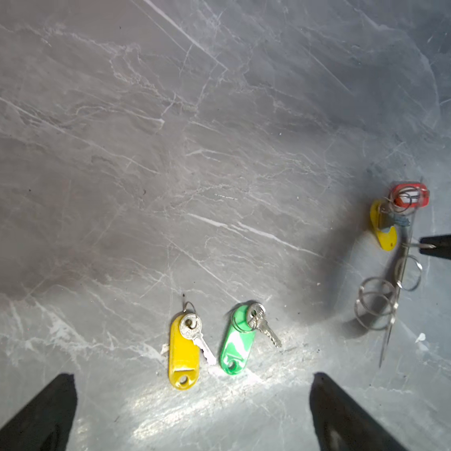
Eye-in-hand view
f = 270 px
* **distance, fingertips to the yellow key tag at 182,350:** 10 cm.
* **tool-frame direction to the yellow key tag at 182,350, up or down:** Down.
